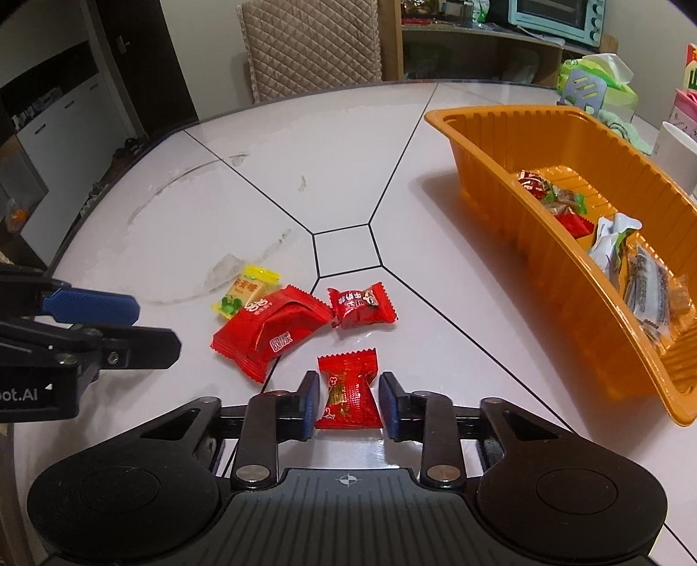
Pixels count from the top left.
* **nearest pick (the spot at pixel (559, 396), the spot at pixel (428, 95)):** the spot at pixel (559, 396)
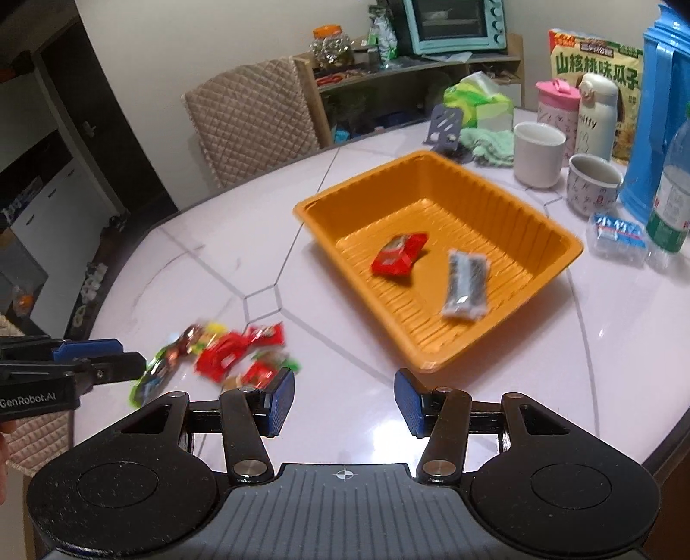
* **nearest pick (the spot at pixel (141, 122), the spot at pixel (496, 424)):** the spot at pixel (496, 424)
